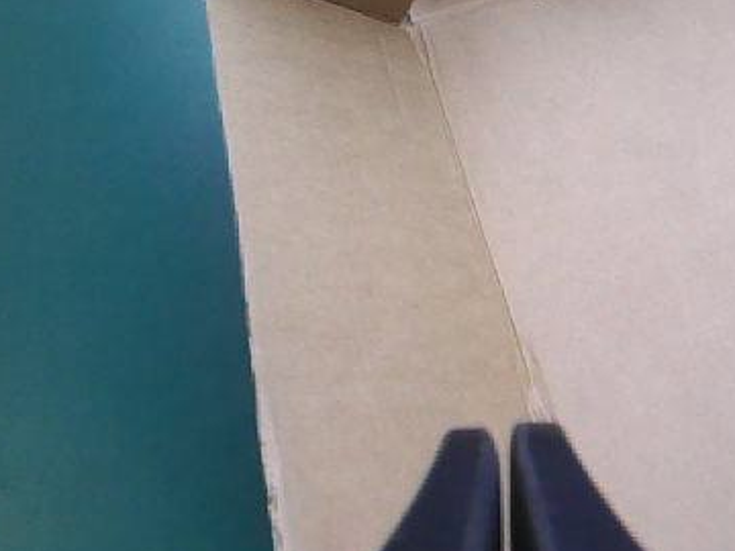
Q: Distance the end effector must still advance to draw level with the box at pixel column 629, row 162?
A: roughly 10.5 inches
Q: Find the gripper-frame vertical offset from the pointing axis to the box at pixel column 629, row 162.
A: down by 1.5 inches
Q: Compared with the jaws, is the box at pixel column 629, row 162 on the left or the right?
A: right
